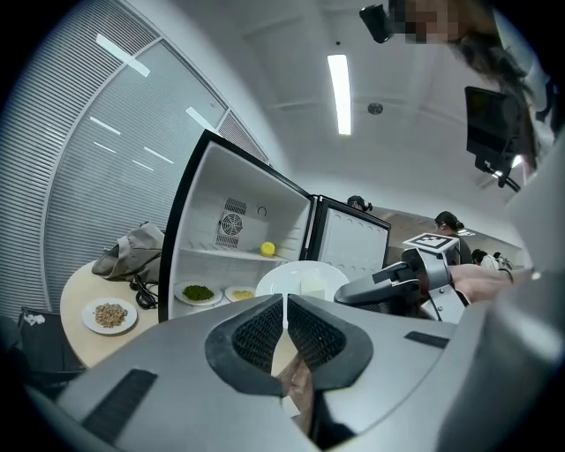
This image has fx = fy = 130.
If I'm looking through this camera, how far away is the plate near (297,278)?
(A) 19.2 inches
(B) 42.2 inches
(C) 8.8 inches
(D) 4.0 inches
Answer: C
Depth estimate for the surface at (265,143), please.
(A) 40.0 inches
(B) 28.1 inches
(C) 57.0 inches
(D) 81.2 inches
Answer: D
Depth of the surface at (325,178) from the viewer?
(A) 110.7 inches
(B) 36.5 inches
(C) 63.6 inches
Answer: A
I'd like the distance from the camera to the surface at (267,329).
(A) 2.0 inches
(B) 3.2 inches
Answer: B
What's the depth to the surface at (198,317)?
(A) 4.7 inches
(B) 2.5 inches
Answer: B
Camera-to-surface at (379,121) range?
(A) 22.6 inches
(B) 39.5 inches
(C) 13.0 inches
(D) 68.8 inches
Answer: D
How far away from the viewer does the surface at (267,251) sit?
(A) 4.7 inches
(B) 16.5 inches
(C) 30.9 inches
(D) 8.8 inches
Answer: B
